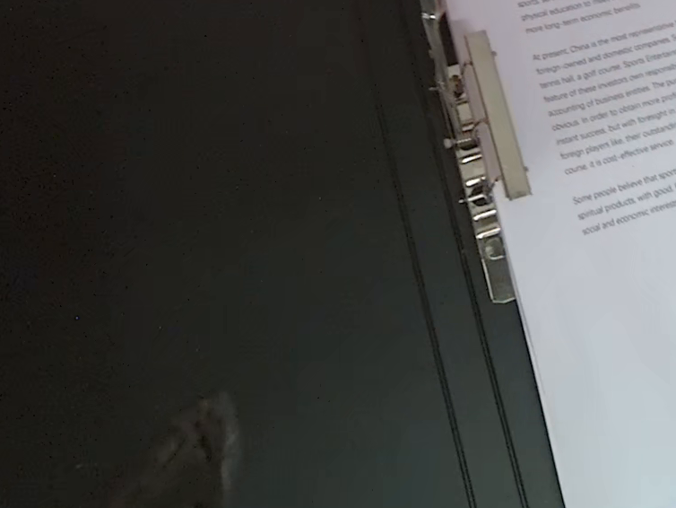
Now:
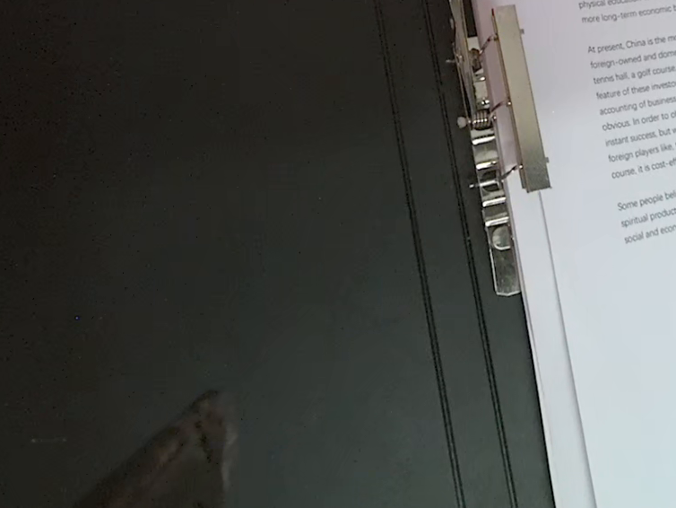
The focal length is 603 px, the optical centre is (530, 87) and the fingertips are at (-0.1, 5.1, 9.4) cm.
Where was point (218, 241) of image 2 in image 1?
[236, 275]
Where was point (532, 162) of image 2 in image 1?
[512, 173]
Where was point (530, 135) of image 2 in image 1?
[508, 148]
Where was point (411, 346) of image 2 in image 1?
[416, 360]
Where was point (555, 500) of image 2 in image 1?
[563, 498]
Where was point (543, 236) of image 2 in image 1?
[528, 241]
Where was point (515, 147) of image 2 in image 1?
[497, 161]
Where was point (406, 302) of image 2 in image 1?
[408, 318]
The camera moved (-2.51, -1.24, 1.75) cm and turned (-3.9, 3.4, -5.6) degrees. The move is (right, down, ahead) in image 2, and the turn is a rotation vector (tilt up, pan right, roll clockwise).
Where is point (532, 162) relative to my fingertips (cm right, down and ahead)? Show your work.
In image 1: (512, 173)
Lens distortion: small
Without the rotation = (512, 173) rotated by (3.9, -3.4, 5.6) degrees = (470, 128)
Shift in x = 470 - 532 = -62 px
Pixels from centre = 470 - 530 = -60 px
Depth = (focal length × move right - pixels from centre × move ahead) / shift = (603 × (-2.51) - (-60) × 1.75) / (-62) = (-1513.53 - (-105)) / (-62) = -1408.53 / (-62) = 22.7 cm
Right of the camera ≈ 0.1 cm
Down from the camera ≈ 2.6 cm
From the fingertips = (right, down, depth) - fingertips = (0.1, 2.6, 22.7) - (-0.1, 5.1, 9.4) = (0.2, -2.5, 13.3) cm
Between the fingers? no
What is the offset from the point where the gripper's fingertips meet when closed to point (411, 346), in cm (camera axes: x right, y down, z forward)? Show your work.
In image 1: (416, 360)
Lens distortion: small
Without the rotation = (416, 360) rotated by (3.9, -3.4, 5.6) degrees = (358, 302)
Shift in x = 358 - 411 = -53 px
Pixels from centre = 358 - 530 = -172 px
Depth = (focal length × move right - pixels from centre × move ahead) / shift = (603 × (-2.51) - (-172) × 1.75) / (-53) = (-1513.53 - (-301)) / (-53) = -1212.53 / (-53) = 22.9 cm
Right of the camera ≈ -4.5 cm
Down from the camera ≈ 9.2 cm
From the fingertips = (right, down, depth) - fingertips = (-4.5, 9.2, 22.9) - (-0.1, 5.1, 9.4) = (-4.4, 4.1, 13.5) cm
Between the fingers? no
